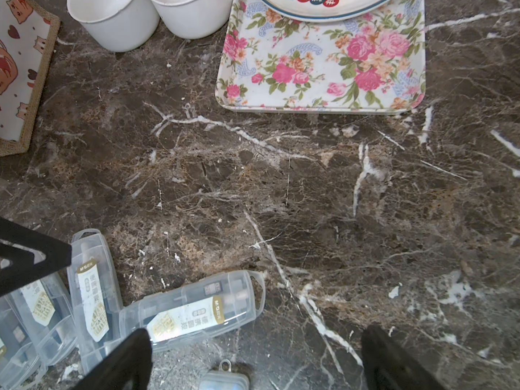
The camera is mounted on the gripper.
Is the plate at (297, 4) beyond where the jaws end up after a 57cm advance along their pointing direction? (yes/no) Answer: No.
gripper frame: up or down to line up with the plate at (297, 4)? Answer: Move up.
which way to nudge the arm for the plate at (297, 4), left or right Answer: Should be right.
